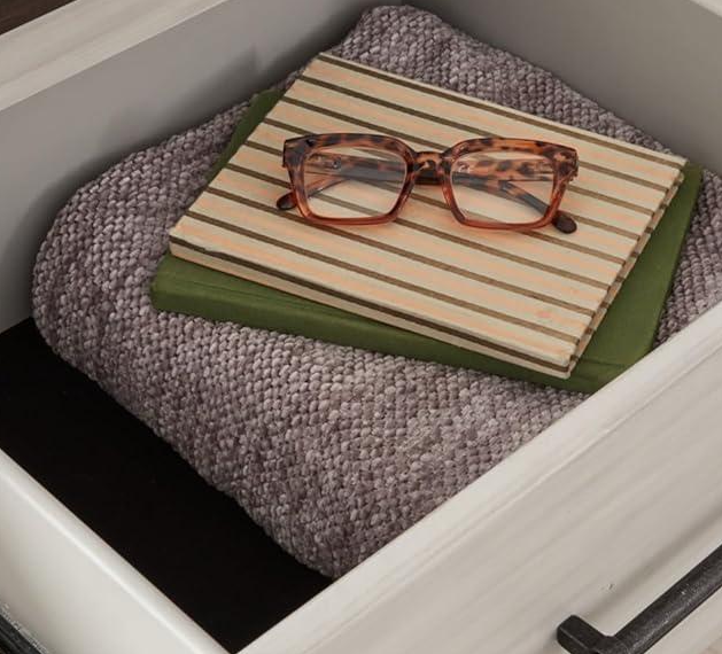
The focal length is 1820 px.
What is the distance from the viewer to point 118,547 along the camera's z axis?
86cm

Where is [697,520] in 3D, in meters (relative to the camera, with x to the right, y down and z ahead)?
(0.14, 0.08, 0.74)

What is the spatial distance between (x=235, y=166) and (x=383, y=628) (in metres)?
0.39

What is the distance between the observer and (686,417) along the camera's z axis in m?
0.68

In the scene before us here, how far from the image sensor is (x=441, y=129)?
95cm

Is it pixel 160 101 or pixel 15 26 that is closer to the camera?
pixel 15 26

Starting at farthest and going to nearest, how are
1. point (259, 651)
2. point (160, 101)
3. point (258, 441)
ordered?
point (160, 101)
point (258, 441)
point (259, 651)

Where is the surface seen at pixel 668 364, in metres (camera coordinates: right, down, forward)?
(0.11, 0.01, 0.66)

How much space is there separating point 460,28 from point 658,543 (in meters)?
0.43

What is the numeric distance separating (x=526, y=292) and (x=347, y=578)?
298 millimetres

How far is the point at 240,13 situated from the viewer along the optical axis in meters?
1.02

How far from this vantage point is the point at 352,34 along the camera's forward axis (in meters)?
1.04

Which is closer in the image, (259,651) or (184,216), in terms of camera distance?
(259,651)

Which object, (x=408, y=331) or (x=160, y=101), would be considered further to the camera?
(x=160, y=101)

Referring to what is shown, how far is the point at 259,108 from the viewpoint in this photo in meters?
0.98

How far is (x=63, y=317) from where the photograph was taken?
926 mm

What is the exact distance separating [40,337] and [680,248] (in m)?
0.34

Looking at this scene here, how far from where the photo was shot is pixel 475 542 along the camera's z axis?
0.61 metres

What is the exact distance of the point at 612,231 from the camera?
0.89 m

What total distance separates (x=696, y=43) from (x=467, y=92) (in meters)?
0.14

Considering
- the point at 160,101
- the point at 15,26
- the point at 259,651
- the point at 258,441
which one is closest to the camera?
the point at 259,651

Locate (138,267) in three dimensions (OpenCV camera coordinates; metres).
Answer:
(-0.11, -0.03, 0.90)

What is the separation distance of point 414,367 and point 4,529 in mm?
255
